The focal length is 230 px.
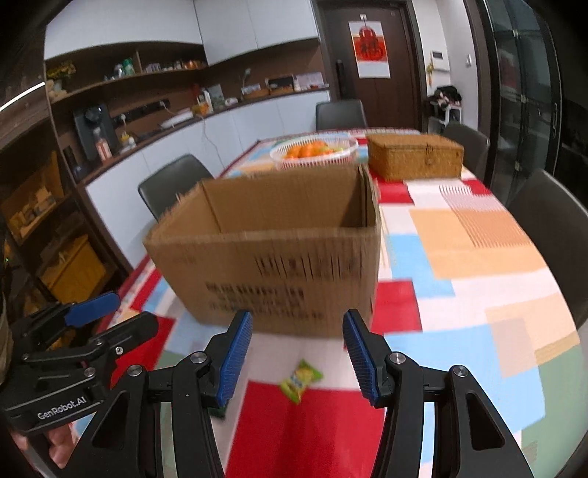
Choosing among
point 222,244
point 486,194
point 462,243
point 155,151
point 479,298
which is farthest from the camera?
point 155,151

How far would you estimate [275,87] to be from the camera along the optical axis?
1693 millimetres

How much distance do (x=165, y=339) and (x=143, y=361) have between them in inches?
2.16

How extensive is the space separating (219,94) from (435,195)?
93.31 inches

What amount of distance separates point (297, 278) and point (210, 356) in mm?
111

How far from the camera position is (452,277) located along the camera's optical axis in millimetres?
275

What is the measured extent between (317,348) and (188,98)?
2441mm

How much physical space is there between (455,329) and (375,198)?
195 millimetres

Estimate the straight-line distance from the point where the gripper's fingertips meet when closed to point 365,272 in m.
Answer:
0.07

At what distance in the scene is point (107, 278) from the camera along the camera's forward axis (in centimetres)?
83.9

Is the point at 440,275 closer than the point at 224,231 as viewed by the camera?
Yes

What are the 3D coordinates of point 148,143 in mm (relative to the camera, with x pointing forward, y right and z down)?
(925, -804, -592)

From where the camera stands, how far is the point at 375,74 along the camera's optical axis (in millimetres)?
1663

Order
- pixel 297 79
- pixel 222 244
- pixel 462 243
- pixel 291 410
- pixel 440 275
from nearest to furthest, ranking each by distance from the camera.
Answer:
pixel 222 244
pixel 291 410
pixel 440 275
pixel 462 243
pixel 297 79

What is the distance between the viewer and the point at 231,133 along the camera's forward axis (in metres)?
1.76

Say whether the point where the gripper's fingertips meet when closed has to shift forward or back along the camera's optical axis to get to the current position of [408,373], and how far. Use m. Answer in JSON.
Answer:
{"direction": "back", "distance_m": 0.063}

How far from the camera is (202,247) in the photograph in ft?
0.59

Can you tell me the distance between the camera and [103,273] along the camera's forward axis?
84.5 centimetres

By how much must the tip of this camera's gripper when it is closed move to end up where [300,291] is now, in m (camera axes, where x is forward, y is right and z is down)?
(0.064, 0.001, -0.004)

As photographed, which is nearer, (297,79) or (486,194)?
(486,194)

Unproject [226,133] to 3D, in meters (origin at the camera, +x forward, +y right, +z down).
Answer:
(1.690, -0.607, -1.034)

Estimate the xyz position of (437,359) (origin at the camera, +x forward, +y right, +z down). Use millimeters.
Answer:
(199, 157, 119)

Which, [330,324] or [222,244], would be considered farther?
[330,324]

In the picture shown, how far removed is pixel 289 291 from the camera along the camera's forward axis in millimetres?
197

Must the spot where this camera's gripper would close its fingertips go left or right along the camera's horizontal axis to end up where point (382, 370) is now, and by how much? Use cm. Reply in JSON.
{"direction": "right", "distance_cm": 3.1}

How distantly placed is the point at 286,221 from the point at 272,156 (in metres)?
0.39

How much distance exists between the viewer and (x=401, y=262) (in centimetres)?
32.0
